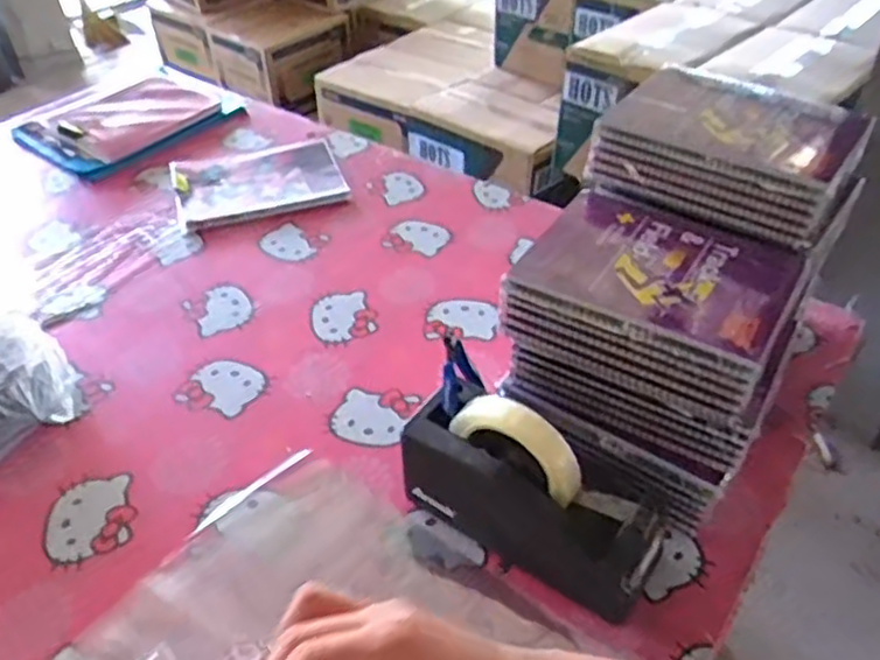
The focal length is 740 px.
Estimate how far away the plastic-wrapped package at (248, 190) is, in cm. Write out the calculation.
Edges: (174, 199), (340, 169)
Physical size ~ 23.0 cm
Size in the image = sqrt((340 - 174)**2 + (199 - 169)**2) = 169 px
Depth = focal length * physical size / size in the image = 740 * 23.0 / 169 = 100.7 cm
